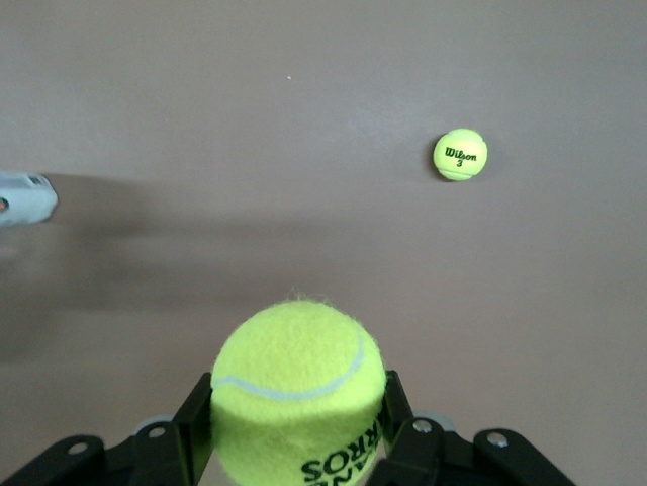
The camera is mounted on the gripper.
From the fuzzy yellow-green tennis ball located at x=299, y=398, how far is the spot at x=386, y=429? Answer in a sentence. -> The spot at x=386, y=429 lies at a distance from the fuzzy yellow-green tennis ball located at x=299, y=398 of about 0.034 m.
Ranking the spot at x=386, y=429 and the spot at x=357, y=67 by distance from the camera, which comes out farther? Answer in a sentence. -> Of the spot at x=386, y=429 and the spot at x=357, y=67, the one with the larger depth is the spot at x=357, y=67.
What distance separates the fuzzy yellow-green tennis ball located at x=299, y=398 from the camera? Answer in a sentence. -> Looking through the camera, the fuzzy yellow-green tennis ball located at x=299, y=398 is about 0.116 m away.
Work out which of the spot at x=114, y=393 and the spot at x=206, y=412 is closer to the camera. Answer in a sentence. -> Between the spot at x=206, y=412 and the spot at x=114, y=393, the nearer to the camera turns out to be the spot at x=206, y=412.
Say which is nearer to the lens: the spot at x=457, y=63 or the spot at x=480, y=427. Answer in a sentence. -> Depth-wise, of the spot at x=457, y=63 and the spot at x=480, y=427, the nearer is the spot at x=457, y=63.
